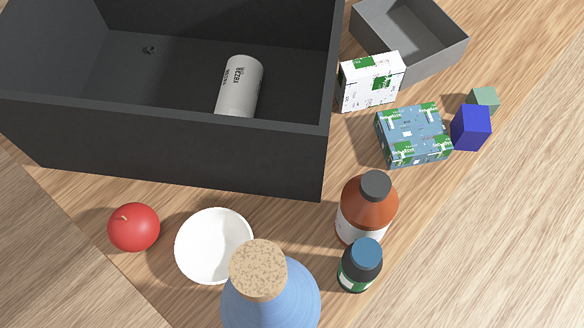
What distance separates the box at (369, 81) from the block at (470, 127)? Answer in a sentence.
The estimated distance from the block at (470, 127) to the box at (369, 81) is 5.6 inches.
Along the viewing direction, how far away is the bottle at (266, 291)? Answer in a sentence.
From where the picture was taken, the bottle at (266, 291) is about 8.5 inches away.
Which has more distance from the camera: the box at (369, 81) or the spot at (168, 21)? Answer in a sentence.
Between the spot at (168, 21) and the box at (369, 81), the object deeper in the scene is the spot at (168, 21).
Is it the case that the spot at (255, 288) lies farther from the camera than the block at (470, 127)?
no
